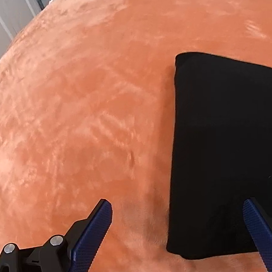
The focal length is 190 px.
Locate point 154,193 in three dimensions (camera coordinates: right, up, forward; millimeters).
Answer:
(17, -57, 183)

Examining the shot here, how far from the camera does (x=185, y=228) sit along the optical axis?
152 millimetres

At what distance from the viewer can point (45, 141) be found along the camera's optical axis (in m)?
0.25

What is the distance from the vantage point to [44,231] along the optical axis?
0.19 meters

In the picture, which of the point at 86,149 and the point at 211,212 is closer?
the point at 211,212

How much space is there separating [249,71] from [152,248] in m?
0.25

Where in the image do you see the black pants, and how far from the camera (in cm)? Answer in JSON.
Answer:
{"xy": [268, 145], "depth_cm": 15.8}

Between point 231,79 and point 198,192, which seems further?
point 231,79

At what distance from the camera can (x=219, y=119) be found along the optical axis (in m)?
0.18

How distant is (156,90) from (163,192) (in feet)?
0.44

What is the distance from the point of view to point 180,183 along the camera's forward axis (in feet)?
0.57

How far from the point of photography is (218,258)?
137 mm

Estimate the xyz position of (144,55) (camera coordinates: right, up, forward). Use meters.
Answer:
(0.008, 0.133, 0.289)

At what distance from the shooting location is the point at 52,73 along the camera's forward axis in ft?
1.11

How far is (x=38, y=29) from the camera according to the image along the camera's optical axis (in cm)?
52.5

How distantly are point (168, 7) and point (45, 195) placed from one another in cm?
45.3
